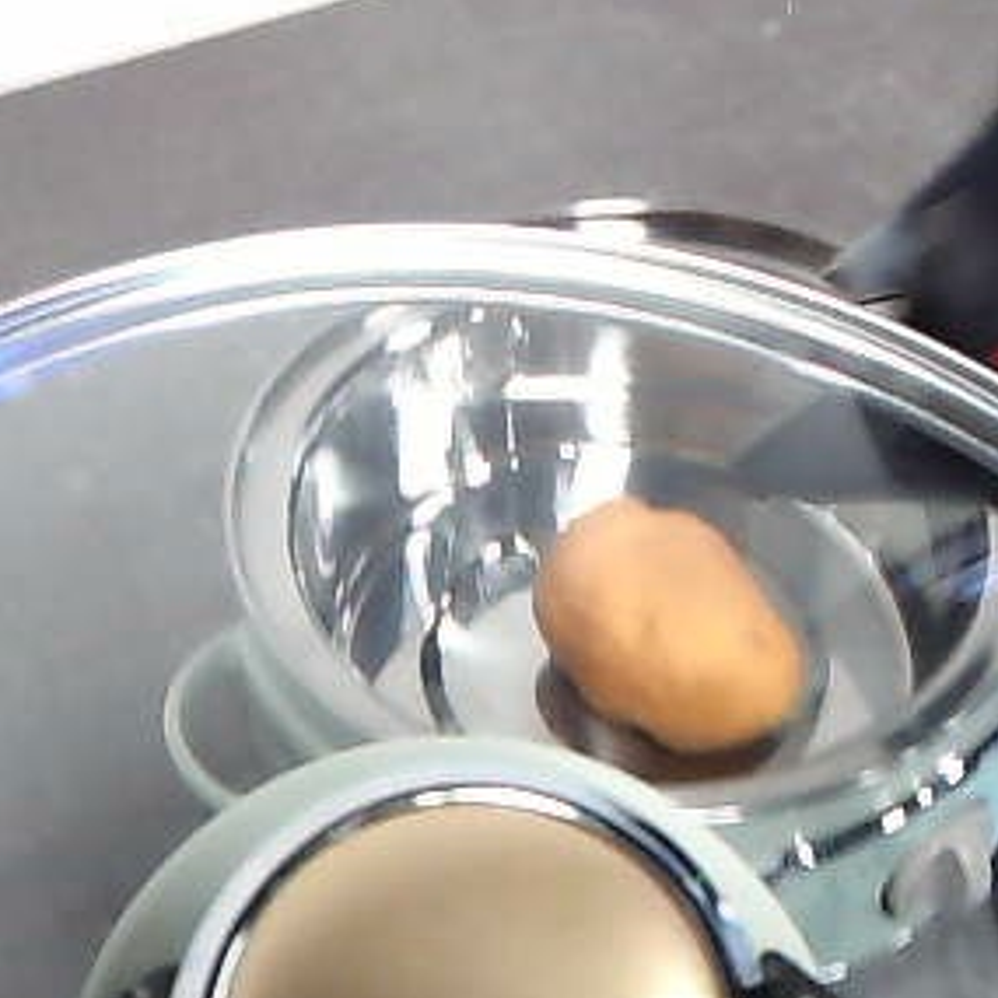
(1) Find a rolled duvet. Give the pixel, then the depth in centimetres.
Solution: There isn't a rolled duvet in this view.
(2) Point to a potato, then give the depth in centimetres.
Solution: (667, 621), 43.7 centimetres
